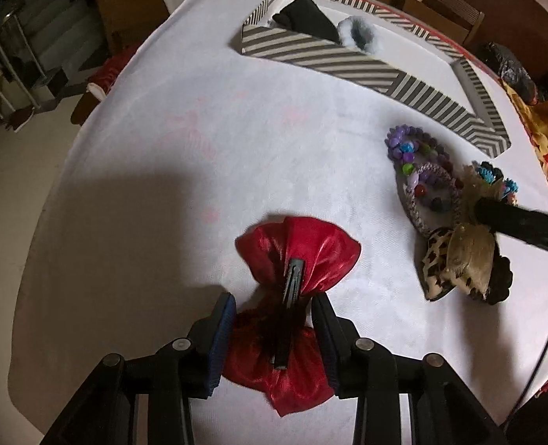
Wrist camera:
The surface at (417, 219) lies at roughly 15.1 cm from the camera.
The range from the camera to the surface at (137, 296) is 12.0 cm.
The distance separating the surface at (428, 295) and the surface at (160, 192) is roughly 19.2 cm.
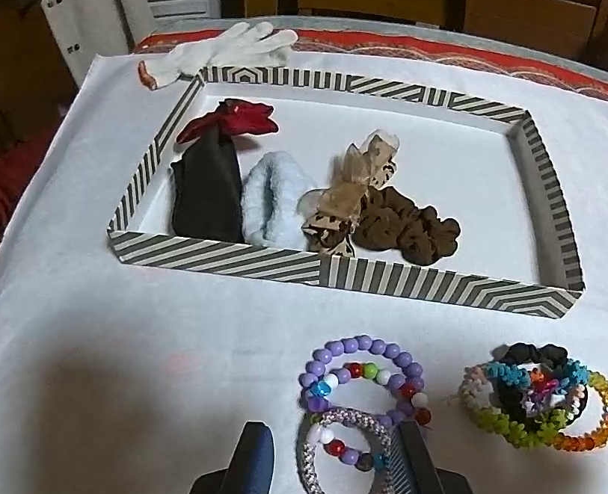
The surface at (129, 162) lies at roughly 39.3 cm from the camera.
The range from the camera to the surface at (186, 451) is 23.5 cm.
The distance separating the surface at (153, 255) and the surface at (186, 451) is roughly 13.4 cm.
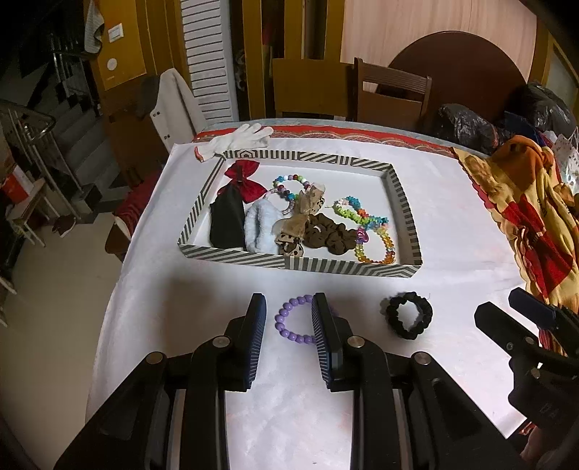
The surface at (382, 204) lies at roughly 36.2 cm from the camera.
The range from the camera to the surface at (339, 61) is 72.2 cm.
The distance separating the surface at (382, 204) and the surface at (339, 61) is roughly 81.8 cm.
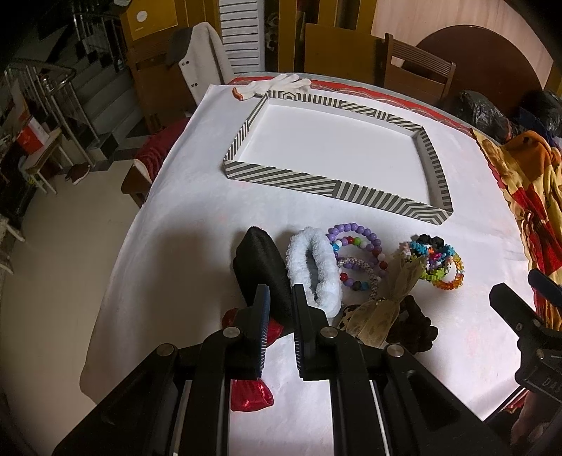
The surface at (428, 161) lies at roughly 31.0 cm from the camera.
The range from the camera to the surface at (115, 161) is 140.7 cm.
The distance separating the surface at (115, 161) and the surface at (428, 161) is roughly 211.6 cm.
